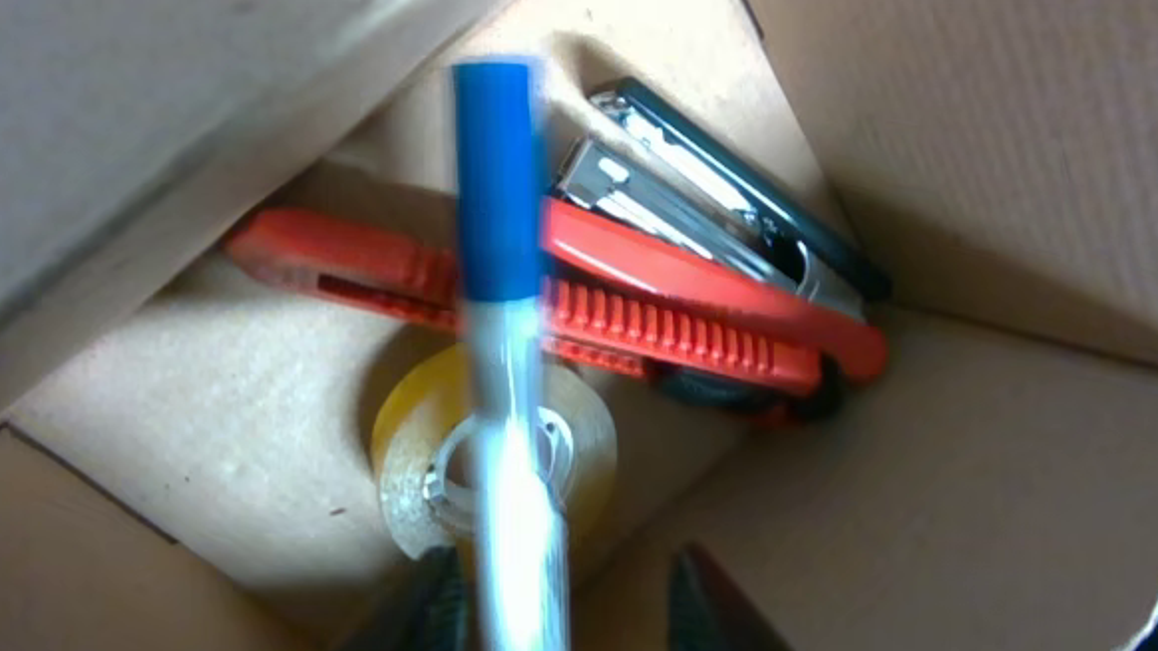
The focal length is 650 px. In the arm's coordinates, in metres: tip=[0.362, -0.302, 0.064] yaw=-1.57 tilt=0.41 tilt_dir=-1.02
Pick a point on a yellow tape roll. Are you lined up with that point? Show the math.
Yellow tape roll: at (420, 423)
Going straight down, the gripper lands at: (465, 443)
Offset right in the image ≈ -0.010 m
Offset up in the image ≈ 0.006 m
Image right, in the arm's axes = (cos(yaw), sin(yaw)) = (cos(-1.57), sin(-1.57)) = (0.001, -1.000)
Image up, in the arm's axes = (-sin(yaw), cos(yaw)) = (1.000, 0.001)
Move = offset right × image right + offset up × image up = -0.010 × (0.001, -1.000) + 0.006 × (1.000, 0.001) = (0.006, 0.010) m
Goal = tip + move = (0.362, -0.302) + (0.006, 0.010) = (0.368, -0.292) m
Length of the move = √(0.006² + 0.010²) = 0.012 m
Lined up (within 0.02 m)? 0.012 < 0.02, so yes
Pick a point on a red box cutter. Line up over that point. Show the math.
Red box cutter: at (659, 311)
Going straight down, the gripper lands at: (465, 443)
Offset right in the image ≈ 0.041 m
Offset up in the image ≈ 0.030 m
Image right, in the arm's axes = (cos(yaw), sin(yaw)) = (cos(-1.57), sin(-1.57)) = (0.001, -1.000)
Image up, in the arm's axes = (-sin(yaw), cos(yaw)) = (1.000, 0.001)
Move = offset right × image right + offset up × image up = 0.041 × (0.001, -1.000) + 0.030 × (1.000, 0.001) = (0.030, -0.041) m
Goal = tip + move = (0.362, -0.302) + (0.030, -0.041) = (0.392, -0.343) m
Length of the move = √(0.030² + (-0.041)²) = 0.051 m
Already lined up (within 0.02 m)? 0.051 ≥ 0.02, so no
